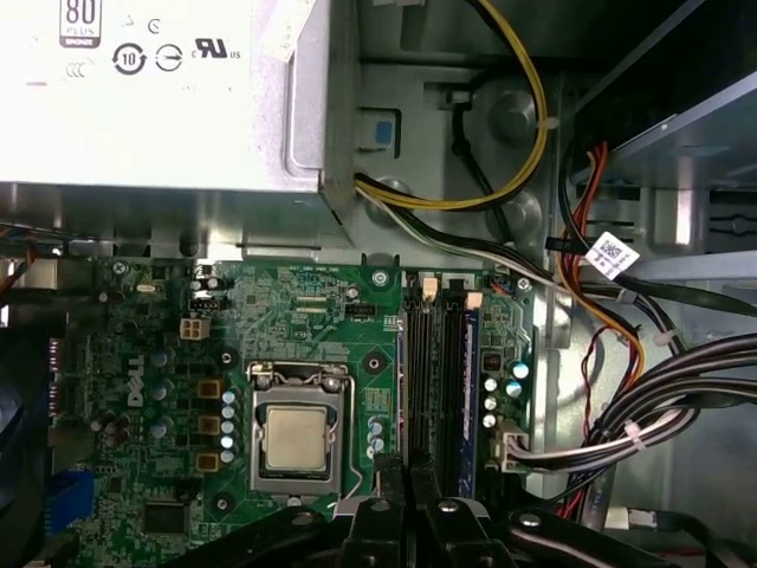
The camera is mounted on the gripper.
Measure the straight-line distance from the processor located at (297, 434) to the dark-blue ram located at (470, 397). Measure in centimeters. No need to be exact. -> 9 centimeters
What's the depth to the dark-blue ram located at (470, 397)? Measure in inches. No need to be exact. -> 9 inches
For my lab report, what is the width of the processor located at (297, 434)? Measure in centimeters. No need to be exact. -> 3 centimeters
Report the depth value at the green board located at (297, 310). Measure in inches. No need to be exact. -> 9 inches
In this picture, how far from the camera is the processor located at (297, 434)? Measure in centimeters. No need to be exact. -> 23 centimeters
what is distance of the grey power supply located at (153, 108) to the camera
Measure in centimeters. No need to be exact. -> 10 centimeters
